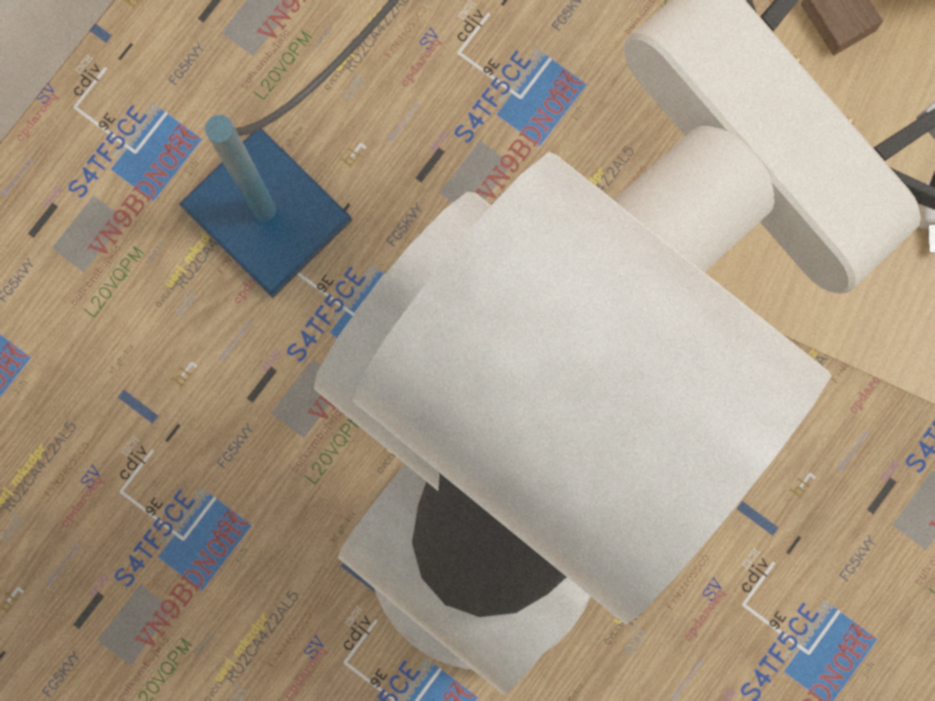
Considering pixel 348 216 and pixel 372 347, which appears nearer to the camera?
pixel 372 347

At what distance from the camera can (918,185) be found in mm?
817

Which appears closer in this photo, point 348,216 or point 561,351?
point 561,351

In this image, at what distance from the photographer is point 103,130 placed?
3.873 feet

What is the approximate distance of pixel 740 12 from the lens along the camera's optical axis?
2.621 feet

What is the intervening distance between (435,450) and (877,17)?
2.217 ft

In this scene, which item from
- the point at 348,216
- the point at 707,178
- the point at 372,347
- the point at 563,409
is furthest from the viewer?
the point at 348,216

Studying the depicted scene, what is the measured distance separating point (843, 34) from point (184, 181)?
41.2 centimetres

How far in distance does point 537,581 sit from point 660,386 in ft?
0.84

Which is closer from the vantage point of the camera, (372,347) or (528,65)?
(372,347)

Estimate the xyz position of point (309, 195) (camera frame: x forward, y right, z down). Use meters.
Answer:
(1.159, -0.096, -0.094)

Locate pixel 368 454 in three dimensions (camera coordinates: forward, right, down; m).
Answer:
(1.153, -0.060, 0.063)

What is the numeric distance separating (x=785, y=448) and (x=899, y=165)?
18.9 cm

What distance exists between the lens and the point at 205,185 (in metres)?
1.16

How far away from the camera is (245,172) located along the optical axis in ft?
3.38

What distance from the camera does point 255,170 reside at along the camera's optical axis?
105.0 centimetres

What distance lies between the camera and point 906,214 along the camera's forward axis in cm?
80.2

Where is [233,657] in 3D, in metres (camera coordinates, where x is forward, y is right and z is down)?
(1.138, -0.140, 0.183)

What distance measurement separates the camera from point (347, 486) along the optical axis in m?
1.15

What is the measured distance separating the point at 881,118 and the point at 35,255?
527 millimetres

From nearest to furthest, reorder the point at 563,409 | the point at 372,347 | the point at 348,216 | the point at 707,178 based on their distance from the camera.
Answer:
1. the point at 563,409
2. the point at 372,347
3. the point at 707,178
4. the point at 348,216

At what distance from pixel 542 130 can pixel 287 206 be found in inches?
6.48

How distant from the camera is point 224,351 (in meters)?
1.16
